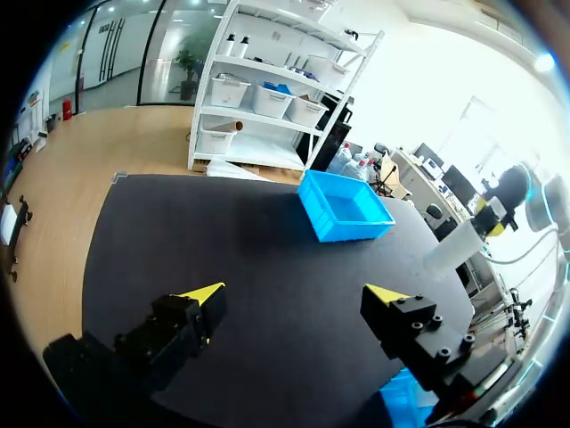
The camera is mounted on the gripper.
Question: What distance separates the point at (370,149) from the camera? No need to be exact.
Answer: approximately 2.3 meters

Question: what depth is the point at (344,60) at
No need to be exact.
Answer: approximately 1.3 meters

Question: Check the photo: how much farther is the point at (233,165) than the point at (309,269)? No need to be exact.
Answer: approximately 1.1 meters

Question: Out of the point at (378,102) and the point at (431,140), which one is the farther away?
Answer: the point at (431,140)

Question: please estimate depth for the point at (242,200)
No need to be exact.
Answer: approximately 0.4 meters

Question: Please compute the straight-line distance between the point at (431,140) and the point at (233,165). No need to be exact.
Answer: approximately 3.1 meters

